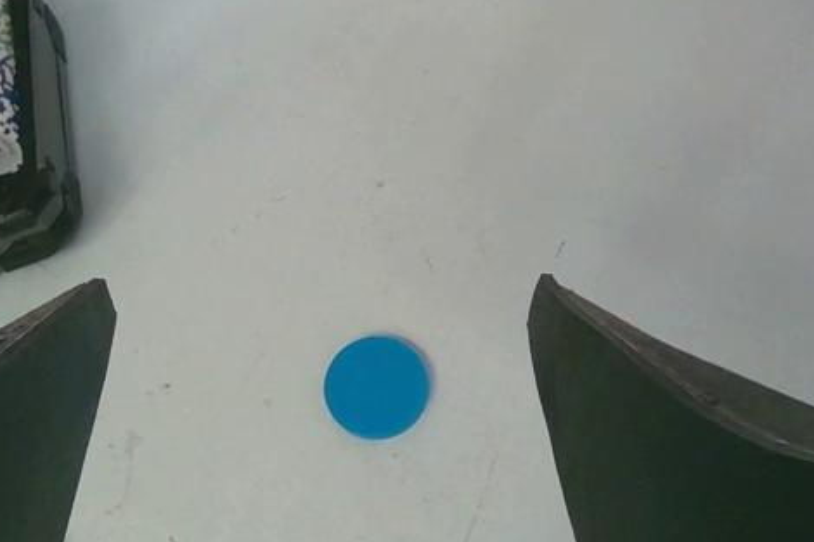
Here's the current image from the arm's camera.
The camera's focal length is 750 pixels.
- 30 mm of clearance, enough for the blue disc?
- no
- Depth to the blue disc, please. (in millimetres)
- 360 mm
